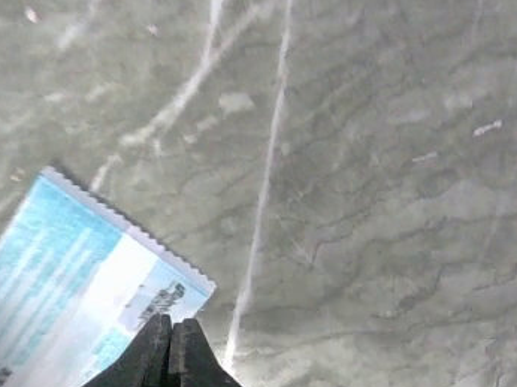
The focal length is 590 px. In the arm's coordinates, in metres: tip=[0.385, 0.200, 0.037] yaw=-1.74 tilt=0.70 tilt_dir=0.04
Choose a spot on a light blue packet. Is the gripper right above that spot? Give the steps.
Light blue packet: pixel (70, 281)
Where the gripper would land: (200, 299)
Gap right in the picture ≈ -0.039 m
Gap up in the picture ≈ 0.004 m
Picture right, in the arm's axes = (cos(yaw), sin(yaw)) = (cos(-1.74), sin(-1.74)) = (-0.168, -0.986)
Picture up, in the arm's axes = (-sin(yaw), cos(yaw)) = (0.986, -0.168)
Move = gap right · picture right + gap up · picture up = -0.039 · (-0.168, -0.986) + 0.004 · (0.986, -0.168) = (0.010, 0.038) m
Goal = tip + move = (0.385, 0.200) + (0.010, 0.038) = (0.395, 0.238) m
Length of the move = √(0.010² + 0.038²) = 0.039 m
Lined up (within 0.02 m)? 0.039 ≥ 0.02, so no
